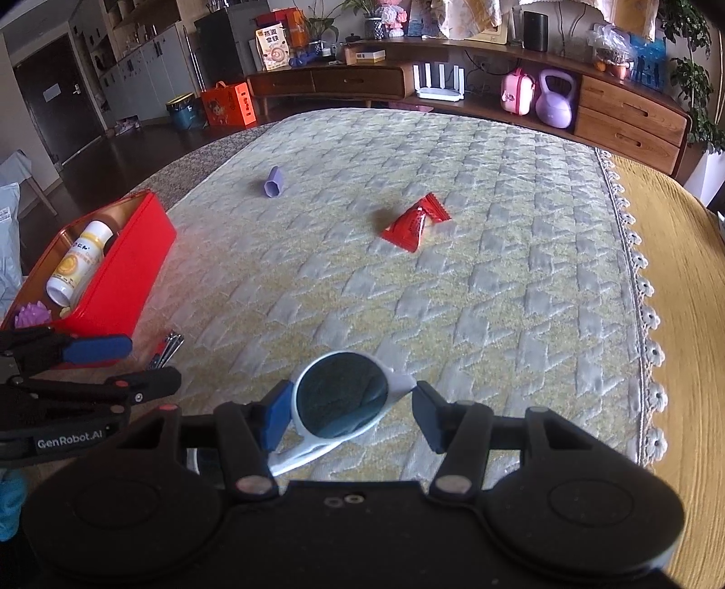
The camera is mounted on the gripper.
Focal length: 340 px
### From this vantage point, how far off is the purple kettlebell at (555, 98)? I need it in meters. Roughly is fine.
1.04

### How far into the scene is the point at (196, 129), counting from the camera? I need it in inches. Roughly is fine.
88

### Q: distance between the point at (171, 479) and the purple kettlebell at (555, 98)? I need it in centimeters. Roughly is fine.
162

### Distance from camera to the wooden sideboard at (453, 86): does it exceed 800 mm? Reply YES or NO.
YES

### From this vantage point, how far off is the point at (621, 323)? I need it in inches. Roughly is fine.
8

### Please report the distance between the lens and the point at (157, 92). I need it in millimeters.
2440

